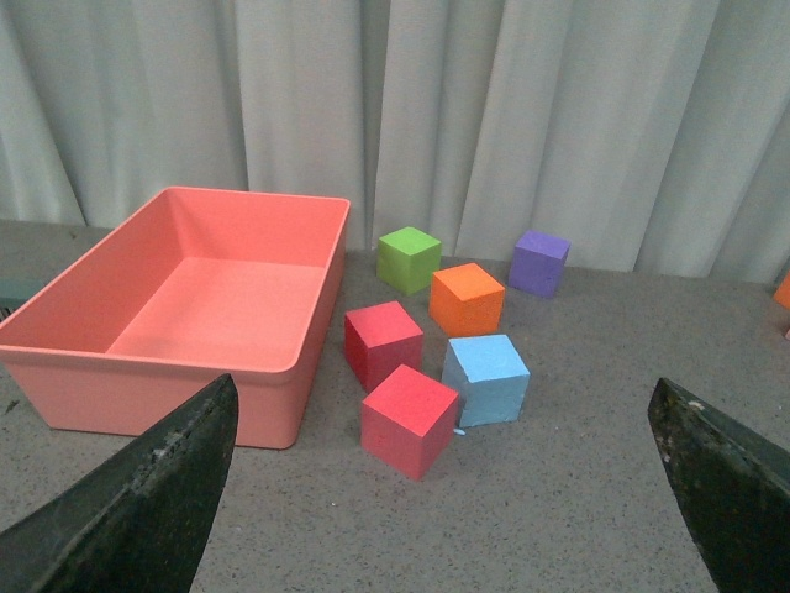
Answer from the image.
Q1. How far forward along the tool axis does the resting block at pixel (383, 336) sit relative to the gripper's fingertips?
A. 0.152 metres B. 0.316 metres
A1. B

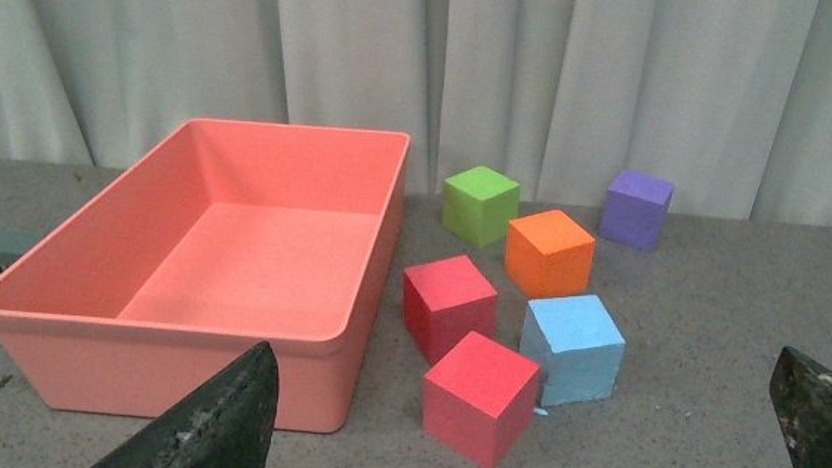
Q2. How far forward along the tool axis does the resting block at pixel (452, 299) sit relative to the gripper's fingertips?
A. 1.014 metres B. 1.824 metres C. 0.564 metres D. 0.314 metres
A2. D

